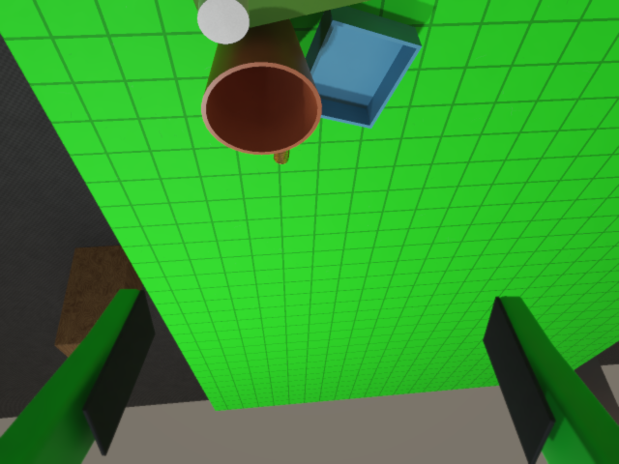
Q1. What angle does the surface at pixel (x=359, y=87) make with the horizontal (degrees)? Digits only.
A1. 0

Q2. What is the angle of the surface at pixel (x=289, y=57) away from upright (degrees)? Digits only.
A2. 8

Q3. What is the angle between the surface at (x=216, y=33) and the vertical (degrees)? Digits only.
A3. 90

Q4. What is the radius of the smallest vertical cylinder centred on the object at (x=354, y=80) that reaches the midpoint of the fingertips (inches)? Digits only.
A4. 5.7

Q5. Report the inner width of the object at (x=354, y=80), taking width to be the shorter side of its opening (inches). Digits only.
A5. 2.8

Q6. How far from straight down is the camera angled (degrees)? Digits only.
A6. 56

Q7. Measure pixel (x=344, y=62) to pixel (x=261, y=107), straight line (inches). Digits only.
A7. 3.3

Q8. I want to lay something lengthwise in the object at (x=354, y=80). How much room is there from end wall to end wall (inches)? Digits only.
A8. 3.3

